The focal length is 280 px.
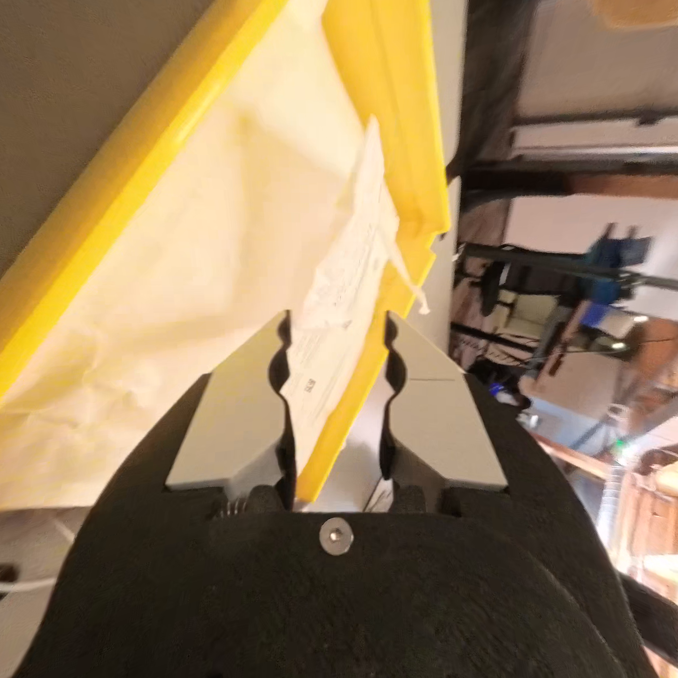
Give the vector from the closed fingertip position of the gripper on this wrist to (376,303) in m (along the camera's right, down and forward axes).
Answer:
(0.035, -0.020, 0.113)

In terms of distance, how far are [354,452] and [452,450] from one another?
0.532 m

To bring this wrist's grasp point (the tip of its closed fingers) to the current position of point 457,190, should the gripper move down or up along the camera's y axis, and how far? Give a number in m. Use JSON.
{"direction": "up", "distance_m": 0.259}

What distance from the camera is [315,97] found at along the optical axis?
182 mm

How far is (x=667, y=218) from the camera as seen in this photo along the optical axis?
133.82 inches

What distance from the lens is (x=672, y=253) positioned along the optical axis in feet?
11.937

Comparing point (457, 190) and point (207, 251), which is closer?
point (207, 251)

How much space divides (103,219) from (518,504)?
0.383 ft

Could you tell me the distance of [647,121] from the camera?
2578 mm

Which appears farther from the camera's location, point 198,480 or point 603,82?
point 603,82

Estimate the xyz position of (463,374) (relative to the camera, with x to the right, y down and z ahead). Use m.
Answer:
(0.041, 0.012, 0.093)

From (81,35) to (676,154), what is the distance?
15.266ft

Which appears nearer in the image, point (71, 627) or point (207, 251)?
point (71, 627)

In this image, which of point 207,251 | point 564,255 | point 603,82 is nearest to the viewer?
point 207,251

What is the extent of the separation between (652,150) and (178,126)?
4384 mm

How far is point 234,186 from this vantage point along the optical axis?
0.183 meters

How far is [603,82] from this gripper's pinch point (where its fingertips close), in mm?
4156

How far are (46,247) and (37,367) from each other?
0.146 ft

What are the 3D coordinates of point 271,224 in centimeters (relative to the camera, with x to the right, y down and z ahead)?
(-4.9, -8.4, 20.7)

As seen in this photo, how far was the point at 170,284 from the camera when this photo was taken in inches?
6.25

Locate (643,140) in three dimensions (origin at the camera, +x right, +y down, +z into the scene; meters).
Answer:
(2.899, -1.889, 2.710)

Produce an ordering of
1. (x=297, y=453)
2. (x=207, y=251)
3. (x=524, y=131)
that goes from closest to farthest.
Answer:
(x=207, y=251)
(x=297, y=453)
(x=524, y=131)

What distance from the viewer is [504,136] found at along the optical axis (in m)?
3.043

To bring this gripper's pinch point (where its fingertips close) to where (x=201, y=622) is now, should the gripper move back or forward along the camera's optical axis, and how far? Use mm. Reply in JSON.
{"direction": "back", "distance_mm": 112}

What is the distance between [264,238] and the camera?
20.7 centimetres

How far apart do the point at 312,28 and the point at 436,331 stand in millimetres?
660

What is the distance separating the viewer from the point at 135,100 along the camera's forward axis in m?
0.144
